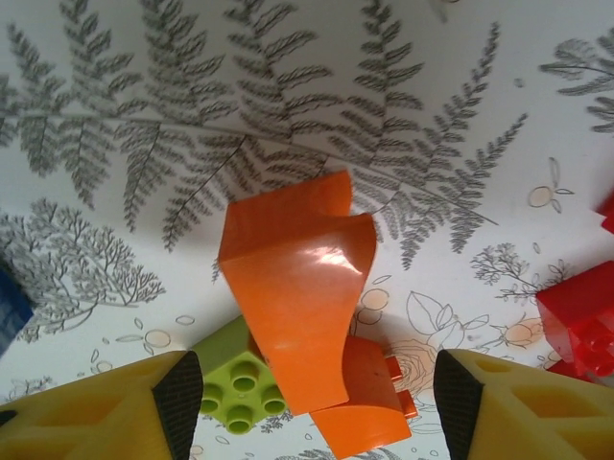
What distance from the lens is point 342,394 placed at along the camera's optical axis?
116 millimetres

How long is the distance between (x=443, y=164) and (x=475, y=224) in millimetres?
27

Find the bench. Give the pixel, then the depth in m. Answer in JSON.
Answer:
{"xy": [480, 96], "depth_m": 0.106}

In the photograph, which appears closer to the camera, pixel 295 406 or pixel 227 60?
pixel 227 60

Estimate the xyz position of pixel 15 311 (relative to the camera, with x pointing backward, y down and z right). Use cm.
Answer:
(-11.4, 2.5, -9.1)

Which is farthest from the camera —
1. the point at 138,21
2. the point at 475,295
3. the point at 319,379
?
the point at 475,295

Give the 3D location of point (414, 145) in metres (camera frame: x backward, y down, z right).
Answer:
(-0.111, -0.026, 0.031)

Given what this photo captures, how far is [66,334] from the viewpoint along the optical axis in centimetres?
13.2

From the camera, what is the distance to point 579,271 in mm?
144

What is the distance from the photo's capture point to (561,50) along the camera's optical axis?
0.10 m

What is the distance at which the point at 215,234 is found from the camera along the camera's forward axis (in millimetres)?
119

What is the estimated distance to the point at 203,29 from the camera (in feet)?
0.30

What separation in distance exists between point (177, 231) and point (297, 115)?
0.05m

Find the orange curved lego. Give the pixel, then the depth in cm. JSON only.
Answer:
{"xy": [293, 287], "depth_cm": 9.2}

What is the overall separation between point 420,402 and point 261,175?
5.22 inches

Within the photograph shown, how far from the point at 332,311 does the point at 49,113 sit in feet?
0.29

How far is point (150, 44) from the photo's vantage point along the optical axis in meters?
0.09

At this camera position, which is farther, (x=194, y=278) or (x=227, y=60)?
(x=194, y=278)

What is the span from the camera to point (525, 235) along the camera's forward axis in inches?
5.22
